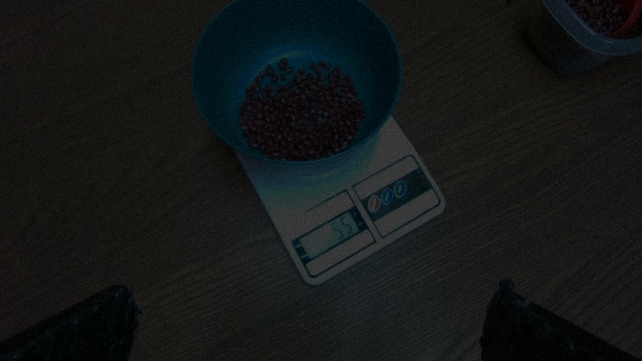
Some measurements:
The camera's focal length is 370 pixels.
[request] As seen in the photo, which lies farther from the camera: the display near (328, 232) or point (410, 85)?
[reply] point (410, 85)
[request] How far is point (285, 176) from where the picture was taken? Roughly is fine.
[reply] 34 centimetres
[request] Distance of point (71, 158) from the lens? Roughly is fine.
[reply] 37 centimetres
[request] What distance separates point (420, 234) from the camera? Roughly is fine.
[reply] 35 centimetres
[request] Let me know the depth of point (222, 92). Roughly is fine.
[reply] 32 centimetres
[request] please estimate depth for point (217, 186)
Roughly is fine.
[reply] 37 centimetres
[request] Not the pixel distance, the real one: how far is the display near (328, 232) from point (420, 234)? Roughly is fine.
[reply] 9 centimetres
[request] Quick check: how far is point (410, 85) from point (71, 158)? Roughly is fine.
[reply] 37 centimetres
